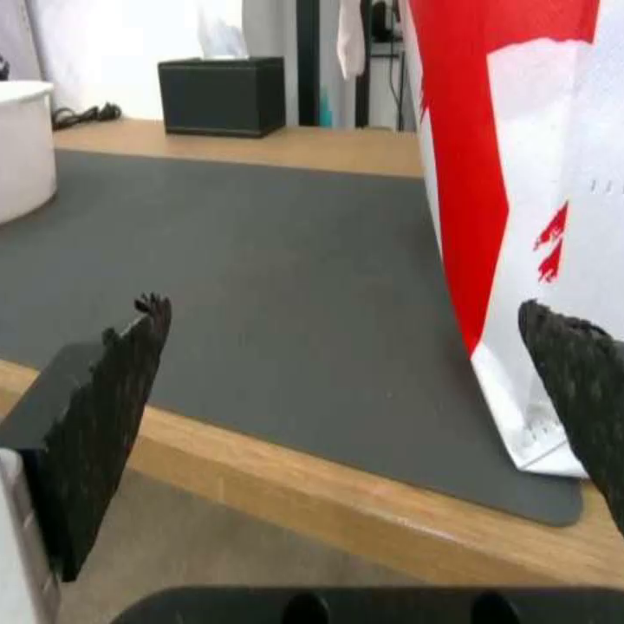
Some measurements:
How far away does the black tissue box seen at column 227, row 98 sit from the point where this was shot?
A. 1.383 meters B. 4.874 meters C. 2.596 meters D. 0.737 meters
D

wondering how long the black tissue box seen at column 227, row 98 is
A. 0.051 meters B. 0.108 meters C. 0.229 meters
C

